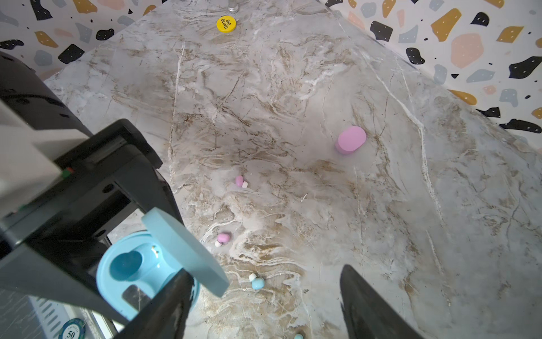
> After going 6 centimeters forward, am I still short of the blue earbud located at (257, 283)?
Yes.
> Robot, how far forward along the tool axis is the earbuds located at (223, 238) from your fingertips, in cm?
About 18.3 centimeters.
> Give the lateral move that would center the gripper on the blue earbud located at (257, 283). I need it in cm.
Roughly 1.3 centimeters left.
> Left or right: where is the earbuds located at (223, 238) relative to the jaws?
Left!
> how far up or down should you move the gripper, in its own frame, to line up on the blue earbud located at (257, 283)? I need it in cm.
It's 20.8 centimeters down in the gripper's frame.
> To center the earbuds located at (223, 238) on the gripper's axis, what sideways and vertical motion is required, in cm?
It's 7.3 centimeters left and 16.4 centimeters down.
